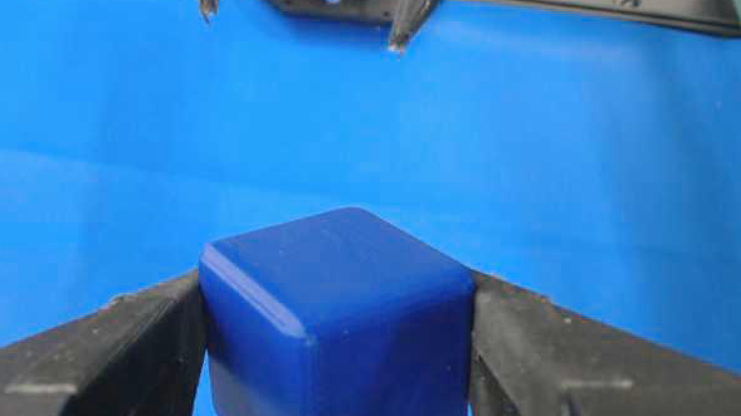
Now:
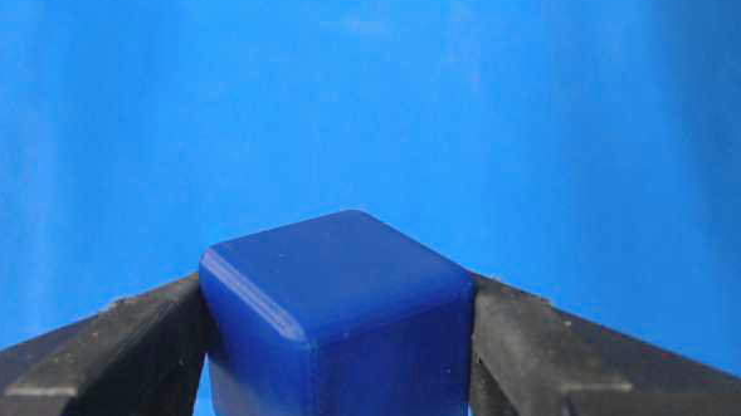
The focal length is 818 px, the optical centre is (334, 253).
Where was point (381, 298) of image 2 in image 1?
moved
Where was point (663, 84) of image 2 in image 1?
hidden
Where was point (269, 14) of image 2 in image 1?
hidden
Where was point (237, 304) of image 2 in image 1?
moved
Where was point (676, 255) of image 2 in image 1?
out of view
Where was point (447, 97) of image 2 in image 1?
hidden
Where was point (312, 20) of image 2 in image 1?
hidden
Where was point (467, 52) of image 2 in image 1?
hidden
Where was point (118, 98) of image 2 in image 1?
hidden
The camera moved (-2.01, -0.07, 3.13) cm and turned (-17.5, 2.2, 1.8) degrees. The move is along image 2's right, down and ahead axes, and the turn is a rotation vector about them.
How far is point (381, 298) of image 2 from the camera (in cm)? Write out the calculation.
In image 1: it moved, so can't triangulate
Depth by eye ~ 12.7 cm
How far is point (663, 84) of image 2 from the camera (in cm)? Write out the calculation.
In image 1: hidden, so can't triangulate
Depth by eye ~ 48.2 cm
